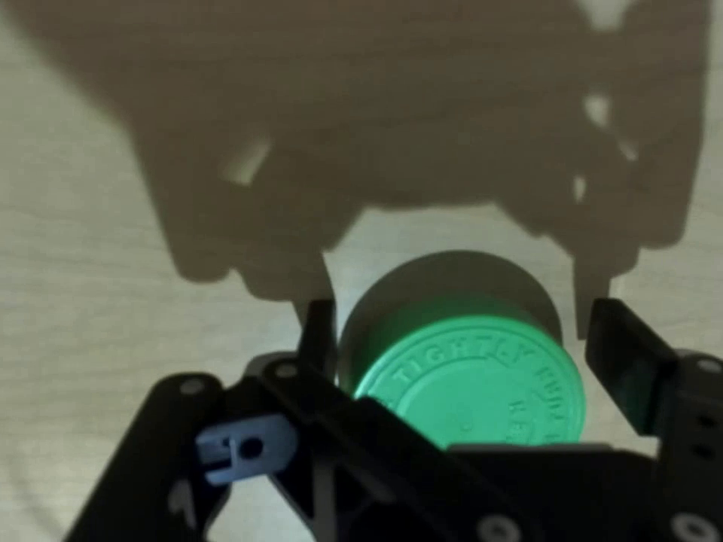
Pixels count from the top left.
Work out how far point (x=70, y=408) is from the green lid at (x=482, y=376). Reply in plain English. The distance is about 4.7 inches.
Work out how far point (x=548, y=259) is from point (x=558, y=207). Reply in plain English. The distance is about 0.6 inches.
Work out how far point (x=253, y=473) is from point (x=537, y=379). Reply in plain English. The distance is about 3.0 inches.
